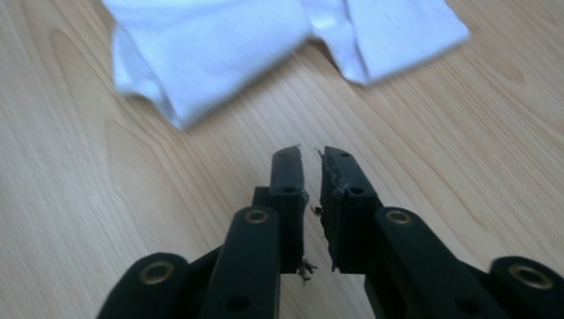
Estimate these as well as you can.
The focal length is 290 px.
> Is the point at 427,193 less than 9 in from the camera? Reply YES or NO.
YES
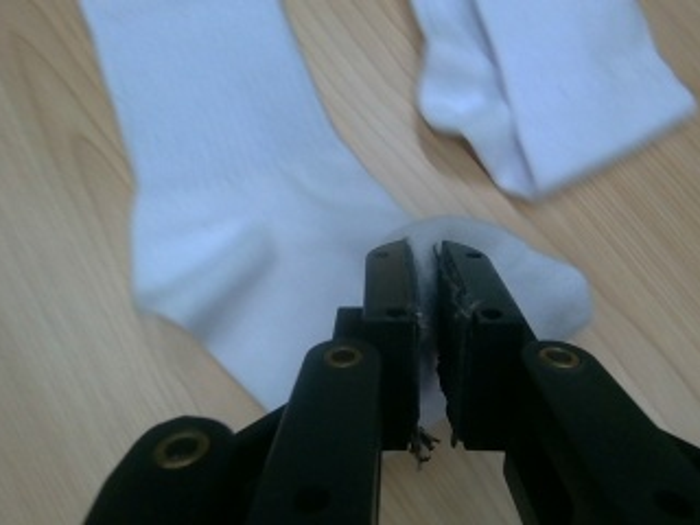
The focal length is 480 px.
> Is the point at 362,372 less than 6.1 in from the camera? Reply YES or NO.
YES
